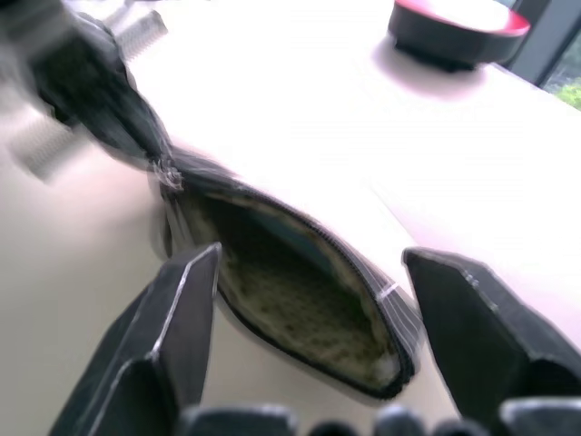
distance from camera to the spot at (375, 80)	43 centimeters
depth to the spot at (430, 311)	9 centimeters
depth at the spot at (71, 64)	18 centimeters
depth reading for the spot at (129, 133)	19 centimeters
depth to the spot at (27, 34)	17 centimeters
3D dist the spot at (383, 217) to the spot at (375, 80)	22 centimeters
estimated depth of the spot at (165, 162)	18 centimeters
